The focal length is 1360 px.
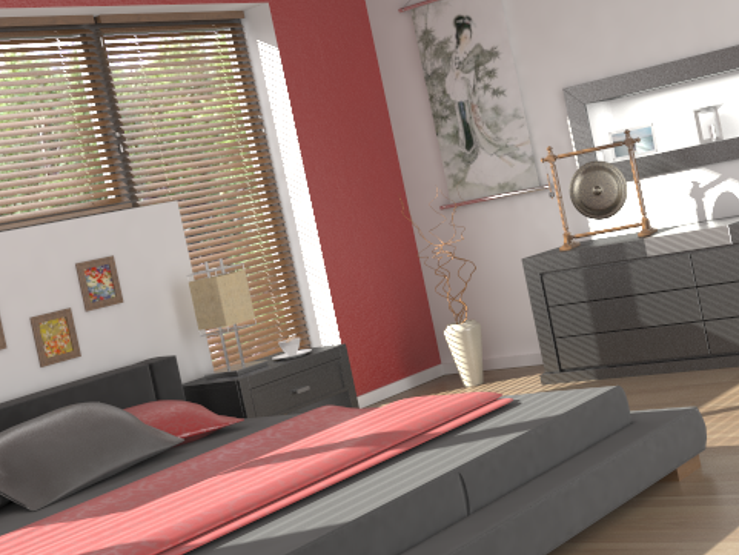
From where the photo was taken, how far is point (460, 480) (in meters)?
3.51

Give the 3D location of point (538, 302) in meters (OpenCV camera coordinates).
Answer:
(0.80, 0.12, 6.43)

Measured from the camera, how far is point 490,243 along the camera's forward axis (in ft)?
23.6

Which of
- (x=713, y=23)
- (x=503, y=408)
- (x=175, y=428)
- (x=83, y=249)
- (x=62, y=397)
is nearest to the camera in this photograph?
(x=503, y=408)

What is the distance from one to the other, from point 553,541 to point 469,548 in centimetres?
37

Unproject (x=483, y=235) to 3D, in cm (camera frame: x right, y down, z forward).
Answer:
(60, -22, 723)

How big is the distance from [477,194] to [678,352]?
62.9 inches

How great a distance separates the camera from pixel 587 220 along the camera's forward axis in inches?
269

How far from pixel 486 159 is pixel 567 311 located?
44.6 inches

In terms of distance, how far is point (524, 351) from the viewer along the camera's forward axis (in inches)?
283

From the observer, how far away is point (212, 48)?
6.70m

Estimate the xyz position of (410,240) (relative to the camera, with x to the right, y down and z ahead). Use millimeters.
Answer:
(228, -203, 7471)

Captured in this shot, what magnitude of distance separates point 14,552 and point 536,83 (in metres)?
4.16

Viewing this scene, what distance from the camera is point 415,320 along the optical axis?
741 centimetres

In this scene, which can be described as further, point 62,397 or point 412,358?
point 412,358

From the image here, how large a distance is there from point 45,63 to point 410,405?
8.39 feet

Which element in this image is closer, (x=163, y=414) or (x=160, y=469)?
(x=160, y=469)

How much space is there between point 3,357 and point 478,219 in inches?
114

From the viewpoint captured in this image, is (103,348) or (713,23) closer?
(103,348)

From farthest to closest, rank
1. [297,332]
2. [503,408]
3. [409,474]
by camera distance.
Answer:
[297,332] > [503,408] > [409,474]

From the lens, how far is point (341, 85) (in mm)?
7173

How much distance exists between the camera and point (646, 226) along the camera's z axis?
6.27 metres

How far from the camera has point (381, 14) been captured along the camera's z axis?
24.2 feet
